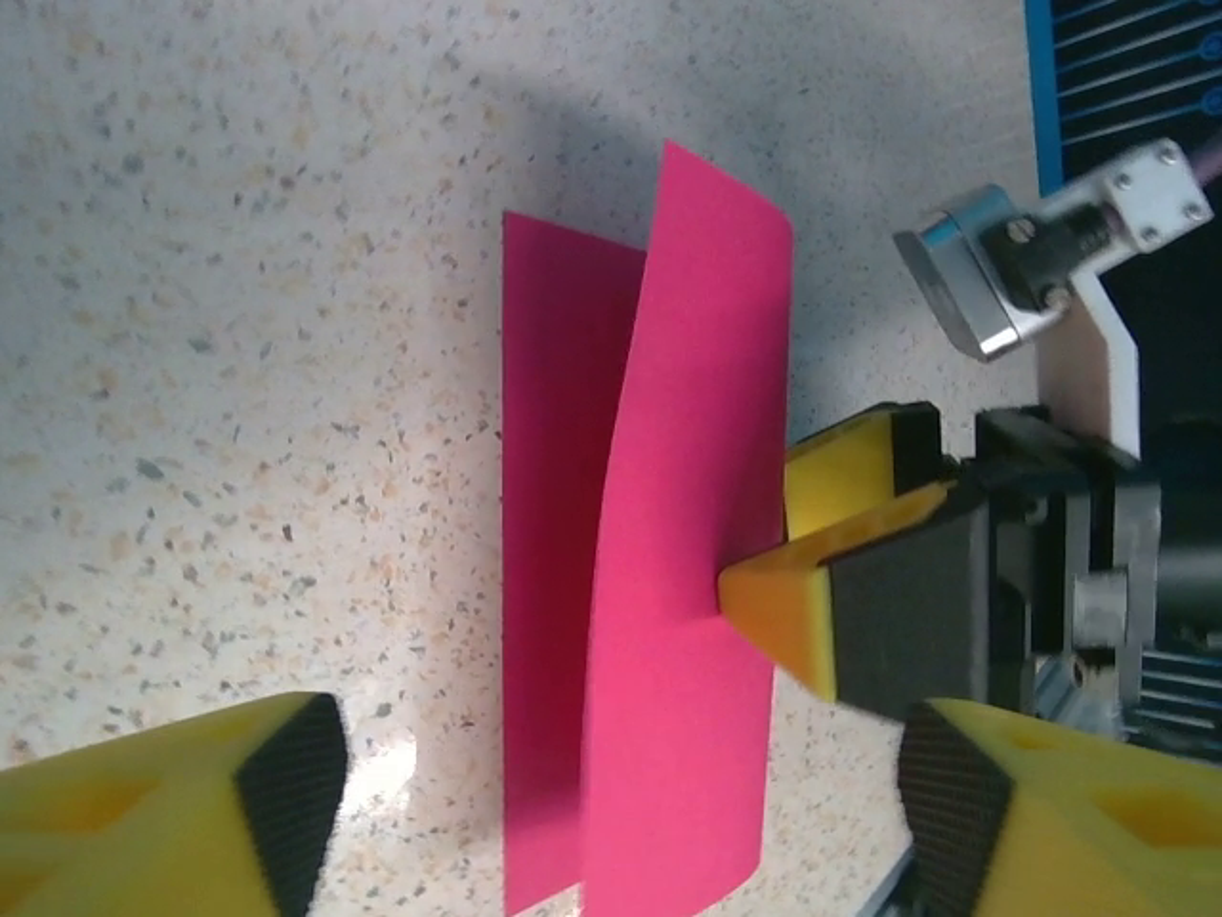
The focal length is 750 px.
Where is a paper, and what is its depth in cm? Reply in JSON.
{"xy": [642, 444], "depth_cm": 18.4}
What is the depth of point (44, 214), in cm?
13.0
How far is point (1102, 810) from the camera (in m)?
0.065
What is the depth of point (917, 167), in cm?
38.4
